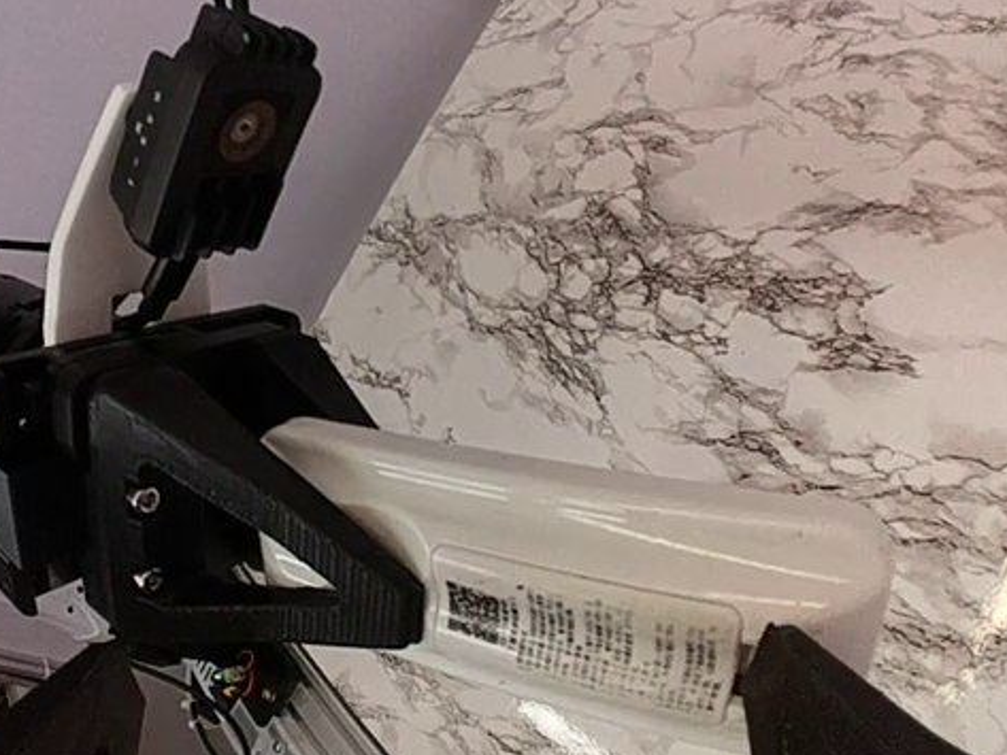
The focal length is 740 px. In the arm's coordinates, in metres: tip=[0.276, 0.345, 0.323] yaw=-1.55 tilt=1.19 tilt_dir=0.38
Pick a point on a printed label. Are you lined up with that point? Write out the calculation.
Printed label: pixel (578, 632)
Where the gripper would land if lowered straight down: (567, 692)
Error right in the picture ≈ 0.006 m
Error up in the picture ≈ 0.010 m
Picture right, in the arm's axes = (cos(yaw), sin(yaw)) = (cos(-1.55), sin(-1.55)) = (0.021, -1.000)
Picture up, in the arm's axes = (-sin(yaw), cos(yaw)) = (1.000, 0.021)
Move = error right × picture right + error up × picture up = 0.006 × (0.021, -1.000) + 0.010 × (1.000, 0.021) = (0.010, -0.006) m
New position = tip + move = (0.276, 0.345) + (0.010, -0.006) = (0.286, 0.339) m
Distance to move = √(0.010² + (-0.006)²) = 0.012 m
Lined up (within 0.02 m)? 0.012 < 0.02, so yes
